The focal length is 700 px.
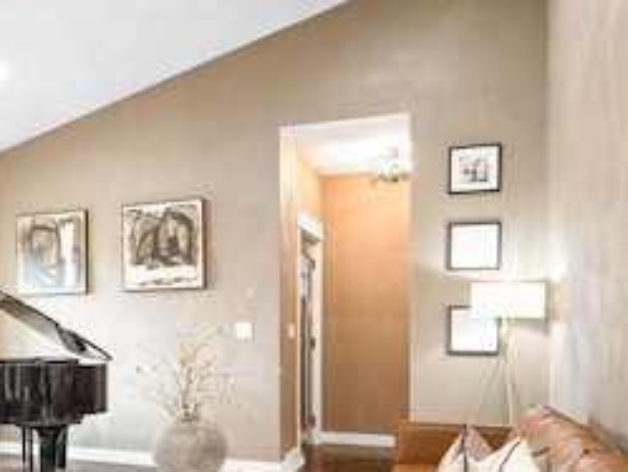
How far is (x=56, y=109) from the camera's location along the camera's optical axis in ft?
19.7

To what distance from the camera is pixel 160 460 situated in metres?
2.78

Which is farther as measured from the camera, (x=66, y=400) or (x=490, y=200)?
(x=490, y=200)

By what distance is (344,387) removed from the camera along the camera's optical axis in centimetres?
749

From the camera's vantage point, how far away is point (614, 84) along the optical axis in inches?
130

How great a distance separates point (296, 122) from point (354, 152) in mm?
1160

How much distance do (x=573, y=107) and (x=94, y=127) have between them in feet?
12.5

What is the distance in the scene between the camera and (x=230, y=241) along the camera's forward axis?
590 cm

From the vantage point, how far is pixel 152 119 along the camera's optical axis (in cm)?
617

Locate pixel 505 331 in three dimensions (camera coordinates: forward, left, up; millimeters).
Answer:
(5280, -1258, -699)

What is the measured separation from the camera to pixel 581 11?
4238 mm

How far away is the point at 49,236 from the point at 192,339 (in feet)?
5.68

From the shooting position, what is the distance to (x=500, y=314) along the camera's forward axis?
496cm

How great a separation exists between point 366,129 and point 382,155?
59 centimetres

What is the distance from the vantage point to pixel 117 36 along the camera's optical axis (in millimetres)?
5278

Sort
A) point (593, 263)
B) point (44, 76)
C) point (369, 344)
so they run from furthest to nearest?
point (369, 344)
point (44, 76)
point (593, 263)

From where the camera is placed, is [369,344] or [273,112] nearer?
[273,112]

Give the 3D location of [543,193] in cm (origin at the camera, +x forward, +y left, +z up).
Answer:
(561, -153, 25)

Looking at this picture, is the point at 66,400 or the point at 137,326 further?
the point at 137,326

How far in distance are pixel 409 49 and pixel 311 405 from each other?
3.47 meters

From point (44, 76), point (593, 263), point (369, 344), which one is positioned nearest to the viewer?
point (593, 263)

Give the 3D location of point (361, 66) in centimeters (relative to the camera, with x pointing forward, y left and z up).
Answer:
(596, -29, 128)

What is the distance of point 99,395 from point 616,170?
299cm
